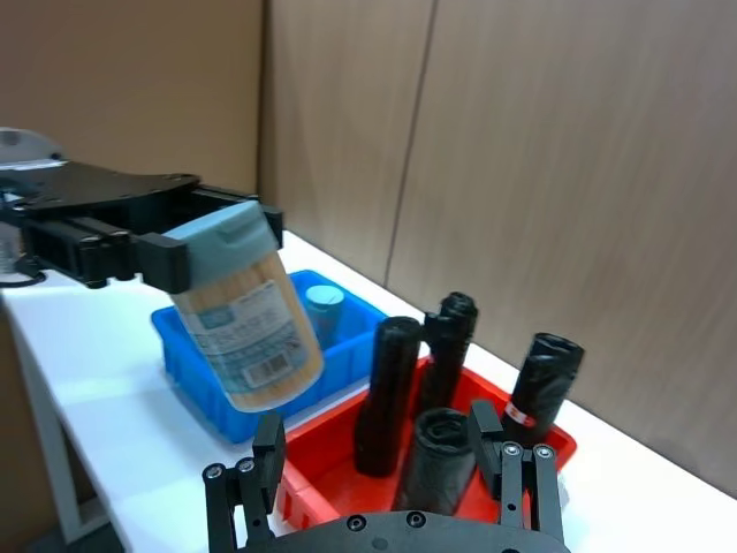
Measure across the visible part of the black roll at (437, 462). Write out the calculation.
Physical span ≈ 4.1 cm
Edges: (408, 455), (472, 472)
Span in the image = √((472 - 408)² + (472 - 455)²) = 66 px
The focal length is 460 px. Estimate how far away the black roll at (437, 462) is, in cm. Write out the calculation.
Distance = focal length × physical span / span in the image = 460 × 4.1 / 66 = 28.6 cm
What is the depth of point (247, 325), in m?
0.180
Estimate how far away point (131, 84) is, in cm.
72.7
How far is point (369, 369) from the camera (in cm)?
56.9
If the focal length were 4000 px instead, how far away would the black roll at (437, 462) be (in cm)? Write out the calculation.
Distance = focal length × physical span / span in the image = 4000 × 4.1 / 66 = 248.5 cm
